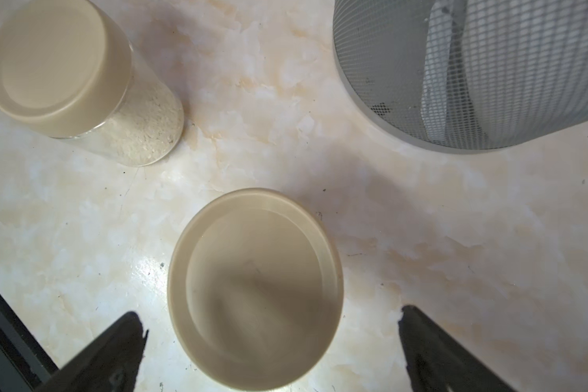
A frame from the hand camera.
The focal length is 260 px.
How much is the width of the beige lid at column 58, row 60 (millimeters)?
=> around 84 mm
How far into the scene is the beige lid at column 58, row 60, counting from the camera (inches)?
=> around 6.2 in
